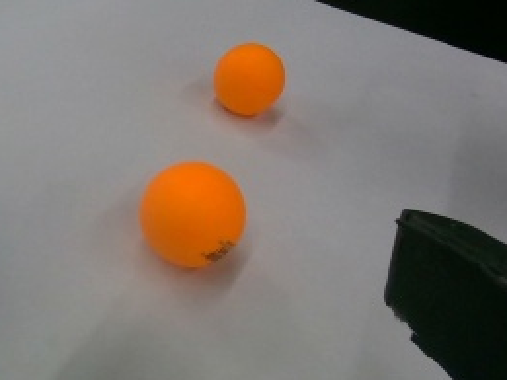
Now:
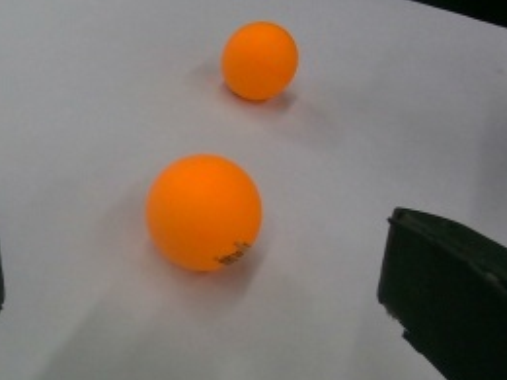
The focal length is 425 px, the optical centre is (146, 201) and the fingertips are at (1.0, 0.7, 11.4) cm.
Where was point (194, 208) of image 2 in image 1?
[184, 208]
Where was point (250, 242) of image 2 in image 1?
[235, 241]
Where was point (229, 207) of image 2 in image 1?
[216, 209]
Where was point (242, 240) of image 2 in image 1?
[227, 239]
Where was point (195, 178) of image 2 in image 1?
[186, 182]
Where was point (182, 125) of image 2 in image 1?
[175, 137]
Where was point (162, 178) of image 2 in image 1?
[155, 182]
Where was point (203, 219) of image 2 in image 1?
[192, 218]
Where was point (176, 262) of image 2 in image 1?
[167, 259]
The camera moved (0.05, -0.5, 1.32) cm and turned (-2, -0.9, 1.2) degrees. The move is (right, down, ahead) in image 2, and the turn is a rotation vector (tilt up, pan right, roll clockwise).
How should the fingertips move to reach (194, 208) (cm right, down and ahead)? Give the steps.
Match in image 1: (184, 208)
Lens distortion: small
Corrected for the turn = (184, 208) rotated by (2, 0.9, -1.2) degrees = (191, 192)
Parallax in y = 192 − 208 = -16 px
Pixels from centre = 192 − 201 = -9 px
Depth = (focal length × move down − pixels from centre × move ahead) ÷ parallax = (425 × (-0.5) − (-9) × 1.32) ÷ (-16) = (-212.5 − (-11.88)) ÷ (-16) = -200.62 ÷ (-16) = 12.5 cm
Right of the camera = (x − centre x) × depth ÷ focal length = (194 − 146) × 12.5 ÷ 425 = 1.4 cm
Down from the camera = (y − centre y) × depth ÷ focal length = (208 − 201) × 12.5 ÷ 425 = 0.2 cm
Offset = (right, down, depth) − fingertips = (1.4, 0.2, 12.5) − (1.0, 0.7, 11.4) = (0.4, -0.5, 1.1) cm
Between the fingers? maybe
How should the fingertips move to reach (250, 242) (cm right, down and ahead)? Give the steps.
Match in image 1: (235, 241)
Lens distortion: small
Corrected for the turn = (235, 241) rotated by (2, 0.9, -1.2) degrees = (242, 224)
Parallax in y = 224 − 242 = -18 px
Pixels from centre = 224 − 201 = 23 px
Depth = (focal length × move down − pixels from centre × move ahead) ÷ parallax = (425 × (-0.5) − 23 × 1.32) ÷ (-18) = (-212.5 − 30.36) ÷ (-18) = -242.86 ÷ (-18) = 13.5 cm
Right of the camera = (x − centre x) × depth ÷ focal length = (250 − 146) × 13.5 ÷ 425 = 3.3 cm
Down from the camera = (y − centre y) × depth ÷ focal length = (242 − 201) × 13.5 ÷ 425 = 1.3 cm
Offset = (right, down, depth) − fingertips = (3.3, 1.3, 13.5) − (1.0, 0.7, 11.4) = (2.3, 0.6, 2.1) cm
Between the fingers? no
